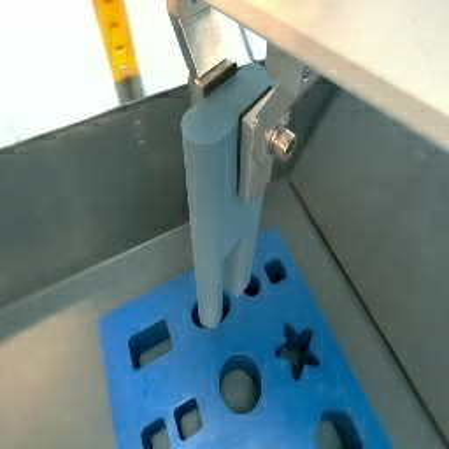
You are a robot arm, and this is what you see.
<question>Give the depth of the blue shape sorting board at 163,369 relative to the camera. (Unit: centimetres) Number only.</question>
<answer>27.8</answer>
